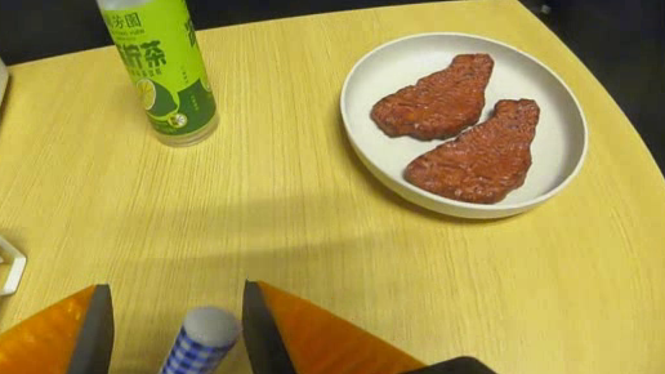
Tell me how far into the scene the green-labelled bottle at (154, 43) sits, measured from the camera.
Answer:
Looks like 0.239 m.
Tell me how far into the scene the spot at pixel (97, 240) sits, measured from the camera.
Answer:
Looks like 0.270 m.
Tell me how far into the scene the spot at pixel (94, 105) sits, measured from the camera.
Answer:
Looks like 0.363 m.
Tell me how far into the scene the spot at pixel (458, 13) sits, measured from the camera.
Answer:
Looks like 0.448 m.
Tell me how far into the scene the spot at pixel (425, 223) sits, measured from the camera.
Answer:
Looks like 0.273 m.
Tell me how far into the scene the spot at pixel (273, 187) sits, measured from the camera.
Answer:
Looks like 0.297 m.
